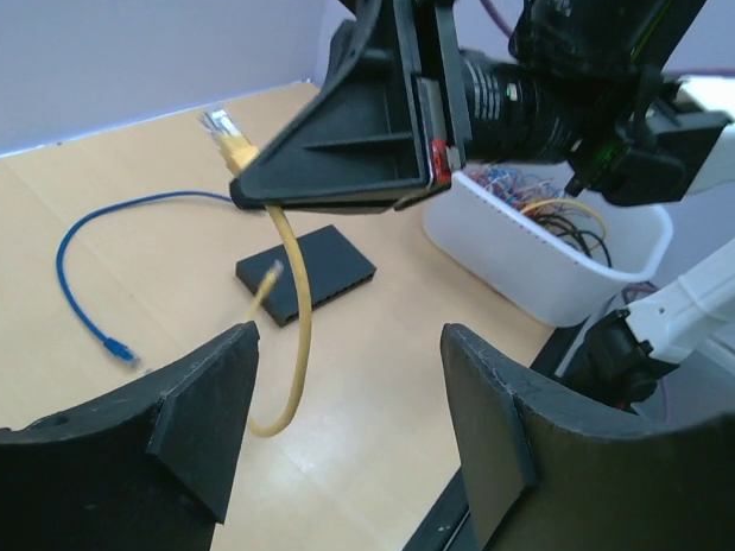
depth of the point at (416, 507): 45.7 cm
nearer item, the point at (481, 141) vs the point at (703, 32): The point at (481, 141)
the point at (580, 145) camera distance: 26.7 cm
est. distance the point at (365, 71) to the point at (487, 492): 17.2 cm
